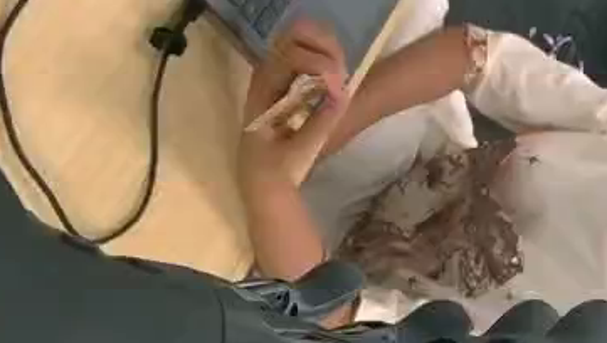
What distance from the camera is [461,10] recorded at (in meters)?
1.963

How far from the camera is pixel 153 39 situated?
525 mm

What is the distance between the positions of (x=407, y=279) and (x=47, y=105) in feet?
1.621

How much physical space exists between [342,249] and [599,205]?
326 millimetres

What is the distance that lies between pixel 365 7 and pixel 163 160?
0.758 feet

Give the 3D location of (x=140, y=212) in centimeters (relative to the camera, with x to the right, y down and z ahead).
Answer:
(-11.4, 2.9, 56.4)

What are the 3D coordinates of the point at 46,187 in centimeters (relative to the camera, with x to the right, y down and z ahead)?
(-16.0, 0.9, 50.5)

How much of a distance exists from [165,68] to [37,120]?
0.314ft

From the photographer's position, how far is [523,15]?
219.7cm

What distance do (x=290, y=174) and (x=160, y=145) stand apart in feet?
0.318

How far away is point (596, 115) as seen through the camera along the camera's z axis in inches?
32.80

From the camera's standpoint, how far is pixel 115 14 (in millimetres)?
511

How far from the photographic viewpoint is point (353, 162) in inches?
35.83

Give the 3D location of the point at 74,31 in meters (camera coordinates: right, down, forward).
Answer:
(-0.142, -0.090, 0.495)

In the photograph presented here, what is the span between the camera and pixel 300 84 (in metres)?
0.517

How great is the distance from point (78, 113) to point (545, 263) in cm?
51.9

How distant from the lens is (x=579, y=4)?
8.021 ft

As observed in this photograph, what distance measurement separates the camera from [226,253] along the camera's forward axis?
0.637 meters
